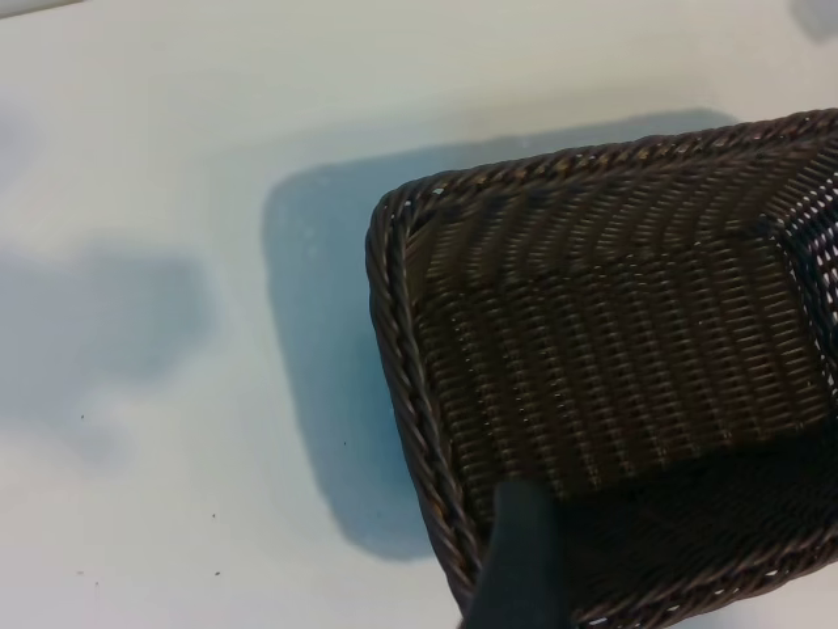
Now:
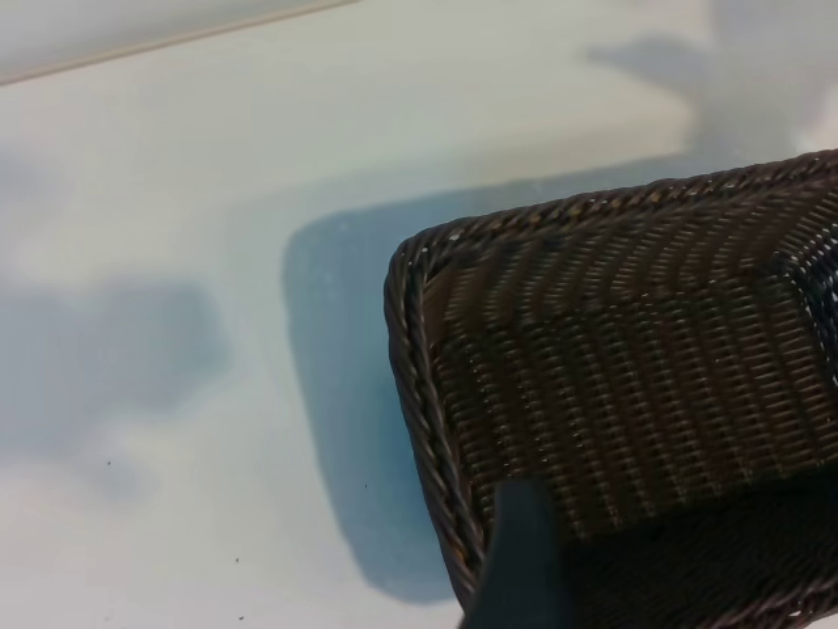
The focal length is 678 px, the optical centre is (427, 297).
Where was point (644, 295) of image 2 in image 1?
[629, 256]
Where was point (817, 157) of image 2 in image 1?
[808, 117]
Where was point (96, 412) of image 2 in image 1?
[68, 365]
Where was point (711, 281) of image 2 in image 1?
[696, 242]
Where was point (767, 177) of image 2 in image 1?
[757, 136]
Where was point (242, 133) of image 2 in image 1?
[220, 81]
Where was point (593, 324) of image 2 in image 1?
[578, 284]
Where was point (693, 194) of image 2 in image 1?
[682, 152]
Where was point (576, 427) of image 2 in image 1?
[558, 388]
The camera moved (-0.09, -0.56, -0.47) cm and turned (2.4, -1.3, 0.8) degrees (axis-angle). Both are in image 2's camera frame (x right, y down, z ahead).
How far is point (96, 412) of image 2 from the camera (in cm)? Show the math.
In image 1: (68, 365)
Lens distortion: small
Corrected for the turn = (68, 365) rotated by (-2.4, 1.3, -0.8) degrees = (87, 398)
Disparity in y = 398 - 412 = -14 px
Pixels from centre = 398 - 297 = 101 px
Depth = (focal length * move down - pixels from centre * move ahead) / disparity = (678 * (-0.56) - 101 * (-0.47)) / (-14) = (-379.68 - (-47.47)) / (-14) = -332.21 / (-14) = 23.7 cm
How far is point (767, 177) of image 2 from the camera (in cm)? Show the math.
In image 1: (757, 136)
Lens distortion: small
Corrected for the turn = (757, 136) rotated by (-2.4, 1.3, -0.8) degrees = (771, 159)
Disparity in y = 159 - 177 = -18 px
Pixels from centre = 159 - 297 = -138 px
Depth = (focal length * move down - pixels from centre * move ahead) / disparity = (678 * (-0.56) - (-138) * (-0.47)) / (-18) = (-379.68 - 64.86) / (-18) = -444.54 / (-18) = 24.7 cm
